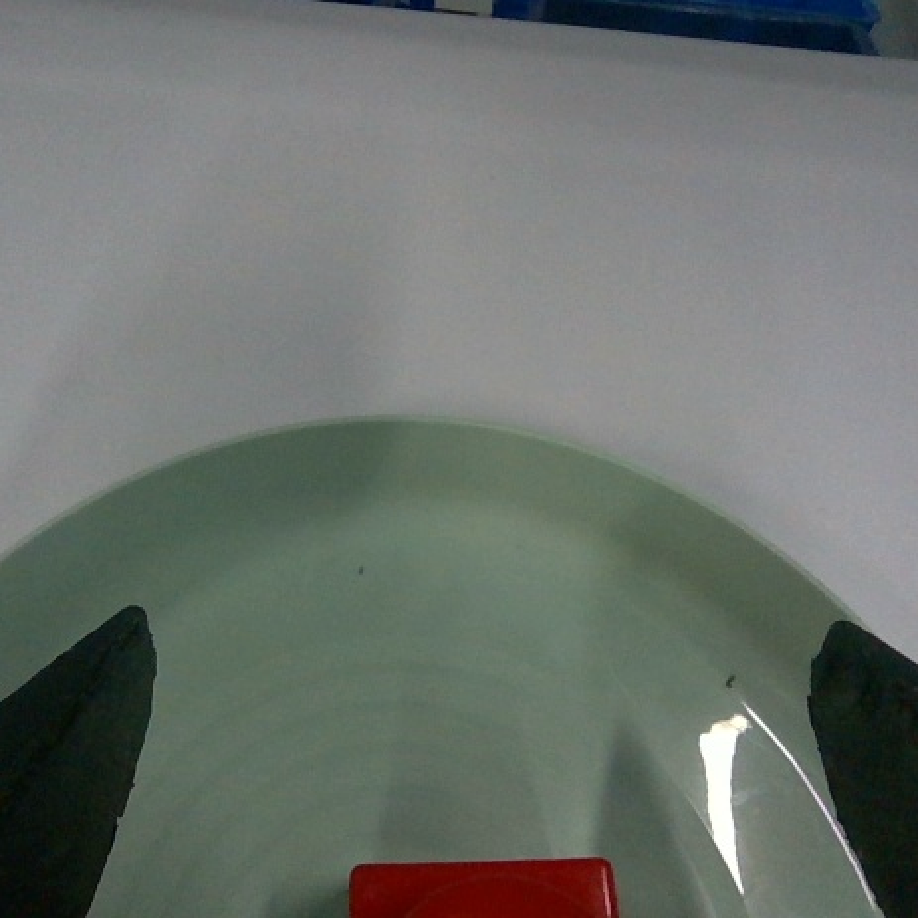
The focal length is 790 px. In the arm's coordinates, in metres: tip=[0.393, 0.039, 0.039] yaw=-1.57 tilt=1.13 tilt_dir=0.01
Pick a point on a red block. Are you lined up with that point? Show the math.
Red block: at (530, 887)
Going straight down, the gripper lands at: (458, 725)
Gap right in the image ≈ 0.008 m
Gap up in the image ≈ -0.027 m
Image right, in the arm's axes = (cos(yaw), sin(yaw)) = (cos(-1.57), sin(-1.57)) = (0.001, -1.000)
Image up, in the arm's axes = (-sin(yaw), cos(yaw)) = (1.000, 0.001)
Move = gap right × image right + gap up × image up = 0.008 × (0.001, -1.000) + (-0.027) × (1.000, 0.001) = (-0.027, -0.008) m
Target = tip + move = (0.393, 0.039) + (-0.027, -0.008) = (0.366, 0.031) m
Length of the move = √((-0.027)² + (-0.008)²) = 0.028 m
Lined up (within 0.02 m)? 0.028 ≥ 0.02, so no
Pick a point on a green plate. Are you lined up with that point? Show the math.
Green plate: at (447, 639)
Going straight down, the gripper lands at: (458, 725)
Gap right in the image ≈ -0.002 m
Gap up in the image ≈ 0.015 m
Image right, in the arm's axes = (cos(yaw), sin(yaw)) = (cos(-1.57), sin(-1.57)) = (0.001, -1.000)
Image up, in the arm's axes = (-sin(yaw), cos(yaw)) = (1.000, 0.001)
Move = gap right × image right + gap up × image up = -0.002 × (0.001, -1.000) + 0.015 × (1.000, 0.001) = (0.015, 0.002) m
Target = tip + move = (0.393, 0.039) + (0.015, 0.002) = (0.408, 0.041) m
Length of the move = √(0.015² + 0.002²) = 0.015 m
Lined up (within 0.02 m)? 0.015 < 0.02, so yes
